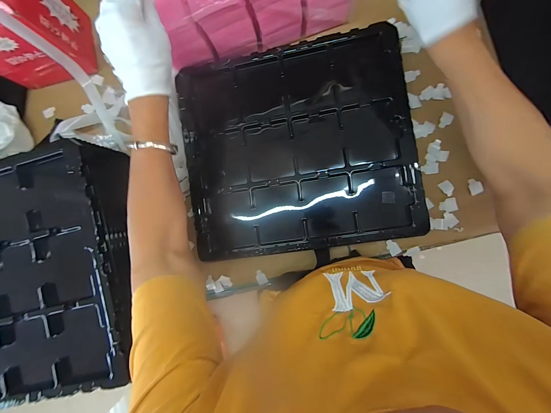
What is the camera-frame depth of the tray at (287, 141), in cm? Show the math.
Edge pixels: (187, 168), (414, 129)
True size across the view ~ 39.3 cm
Apparent size = sqrt((414 - 187)**2 + (168 - 129)**2) = 230 px
Focal length ~ 240 px
Distance = focal length * true size / apparent size = 240 * 39.3 / 230 = 41.0 cm
